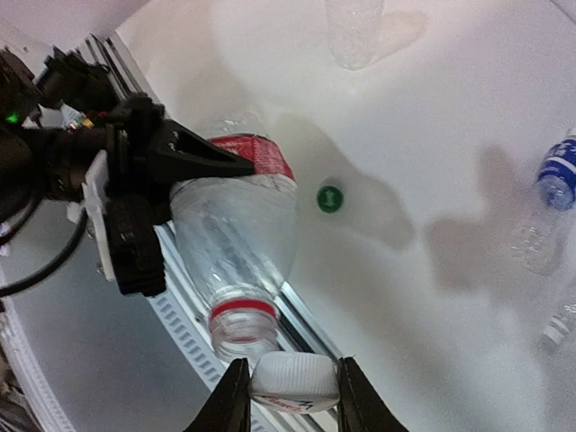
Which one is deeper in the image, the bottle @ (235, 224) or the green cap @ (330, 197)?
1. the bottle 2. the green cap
2.
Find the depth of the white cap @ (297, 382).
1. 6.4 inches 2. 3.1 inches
2.
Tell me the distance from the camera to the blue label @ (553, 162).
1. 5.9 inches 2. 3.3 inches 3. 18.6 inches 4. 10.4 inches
4.
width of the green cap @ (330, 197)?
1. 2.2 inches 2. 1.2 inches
2.
